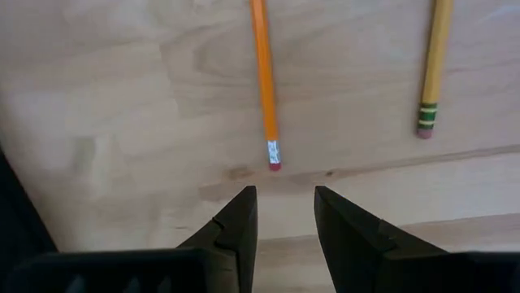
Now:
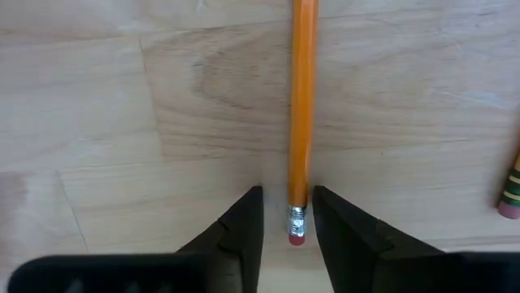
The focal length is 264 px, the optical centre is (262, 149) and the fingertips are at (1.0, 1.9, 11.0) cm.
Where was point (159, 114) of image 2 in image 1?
[175, 87]
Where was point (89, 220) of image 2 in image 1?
[136, 162]
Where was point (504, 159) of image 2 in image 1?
[414, 96]
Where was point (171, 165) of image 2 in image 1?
[187, 120]
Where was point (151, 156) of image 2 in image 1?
[172, 115]
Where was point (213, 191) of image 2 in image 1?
[217, 135]
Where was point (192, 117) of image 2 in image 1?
[197, 86]
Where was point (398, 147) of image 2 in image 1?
[338, 94]
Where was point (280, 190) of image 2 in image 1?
[261, 133]
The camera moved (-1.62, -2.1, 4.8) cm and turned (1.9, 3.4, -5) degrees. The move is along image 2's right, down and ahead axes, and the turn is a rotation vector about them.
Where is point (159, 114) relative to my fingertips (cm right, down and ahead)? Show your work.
Match in image 1: (175, 87)
Lens distortion: small
Without the rotation = (175, 87) rotated by (-1.9, -3.4, 5) degrees = (164, 87)
Parallax in y = 87 − 114 = -27 px
Pixels from centre = 87 − 149 = -62 px
Depth = (focal length × move down − pixels from centre × move ahead) / parallax = (264 × (-2.1) − (-62) × 4.8) / (-27) = (-554.4 − (-297.6)) / (-27) = -256.8 / (-27) = 9.5 cm
Right of the camera = (x − centre x) × depth / focal length = (159 − 262) × 9.5 / 264 = -3.7 cm
Down from the camera = (y − centre y) × depth / focal length = (114 − 149) × 9.5 / 264 = -1.3 cm
Offset = (right, down, depth) − fingertips = (-3.7, -1.3, 9.5) − (1.0, 1.9, 11.0) = (-4.7, -3.2, -1.5) cm
Is that point where the fingertips would close? no
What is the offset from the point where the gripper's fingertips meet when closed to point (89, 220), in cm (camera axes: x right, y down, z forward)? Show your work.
Match in image 1: (136, 162)
Lens distortion: small
Without the rotation = (136, 162) rotated by (-1.9, -3.4, 5) degrees = (115, 159)
Parallax in y = 159 − 220 = -61 px
Pixels from centre = 159 − 149 = 10 px
Depth = (focal length × move down − pixels from centre × move ahead) / parallax = (264 × (-2.1) − 10 × 4.8) / (-61) = (-554.4 − 48) / (-61) = -602.4 / (-61) = 9.9 cm
Right of the camera = (x − centre x) × depth / focal length = (89 − 262) × 9.9 / 264 = -6.5 cm
Down from the camera = (y − centre y) × depth / focal length = (220 − 149) × 9.9 / 264 = 2.7 cm
Offset = (right, down, depth) − fingertips = (-6.5, 2.7, 9.9) − (1.0, 1.9, 11.0) = (-7.5, 0.8, -1.1) cm
Is that point where the fingertips would close? no
